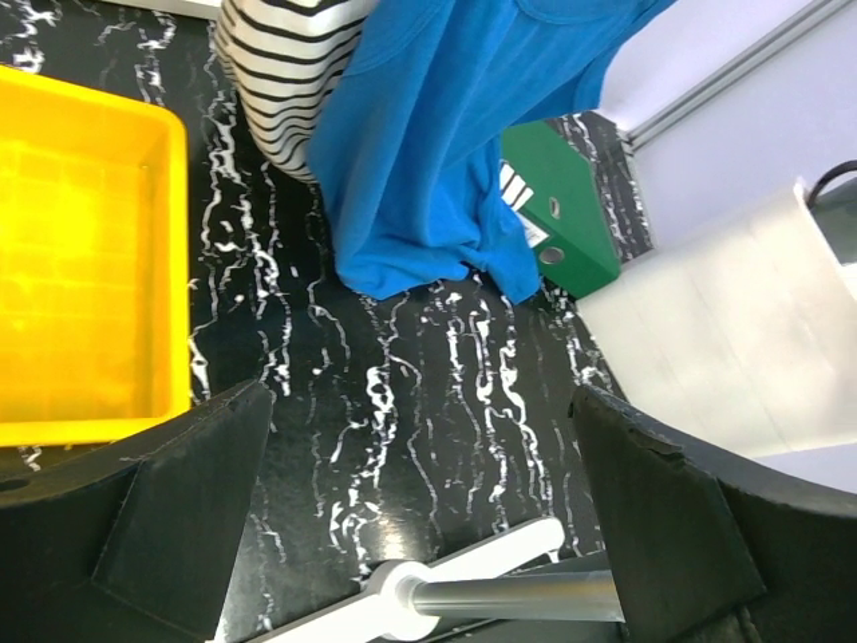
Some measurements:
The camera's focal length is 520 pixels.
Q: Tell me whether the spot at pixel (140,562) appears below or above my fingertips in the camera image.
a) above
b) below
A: b) below
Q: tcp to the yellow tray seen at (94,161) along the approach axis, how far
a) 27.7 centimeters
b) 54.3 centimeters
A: a) 27.7 centimeters
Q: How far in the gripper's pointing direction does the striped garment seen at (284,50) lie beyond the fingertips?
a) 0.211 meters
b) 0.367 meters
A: a) 0.211 meters
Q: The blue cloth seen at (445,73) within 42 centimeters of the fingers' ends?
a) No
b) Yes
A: b) Yes
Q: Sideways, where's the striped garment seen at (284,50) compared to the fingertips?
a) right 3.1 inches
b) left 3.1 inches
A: b) left 3.1 inches
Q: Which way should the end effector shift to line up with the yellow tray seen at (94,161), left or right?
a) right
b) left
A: b) left
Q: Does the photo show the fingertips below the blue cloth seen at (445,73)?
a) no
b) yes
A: b) yes
